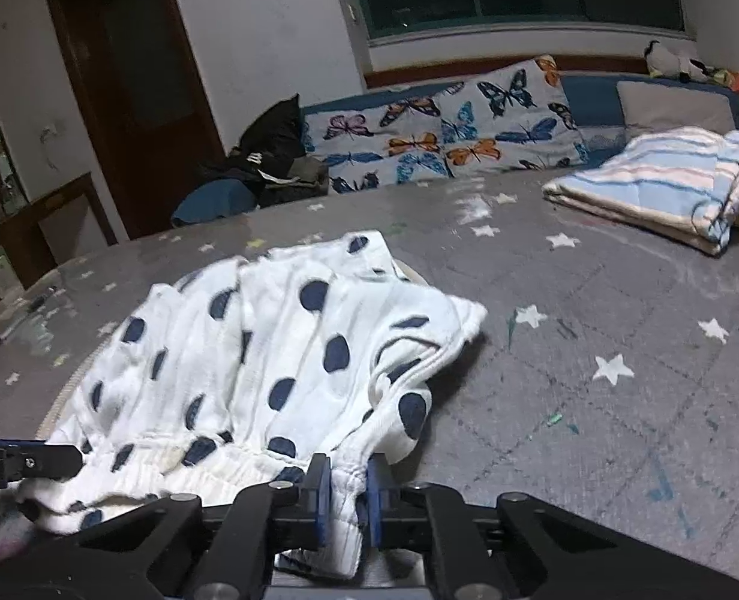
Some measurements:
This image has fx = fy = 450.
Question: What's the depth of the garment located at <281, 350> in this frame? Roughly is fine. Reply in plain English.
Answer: The camera is 23 cm from the garment located at <281, 350>.

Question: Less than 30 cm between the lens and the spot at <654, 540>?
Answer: Yes.

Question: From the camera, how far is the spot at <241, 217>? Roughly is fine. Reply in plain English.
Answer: The camera is 61 cm from the spot at <241, 217>.

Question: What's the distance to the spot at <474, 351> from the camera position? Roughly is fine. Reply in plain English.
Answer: 25 cm from the camera.

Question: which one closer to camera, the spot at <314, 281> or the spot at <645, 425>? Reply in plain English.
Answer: The spot at <645, 425> is closest.

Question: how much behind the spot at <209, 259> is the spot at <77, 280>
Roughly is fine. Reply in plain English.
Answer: That's about 10 cm.

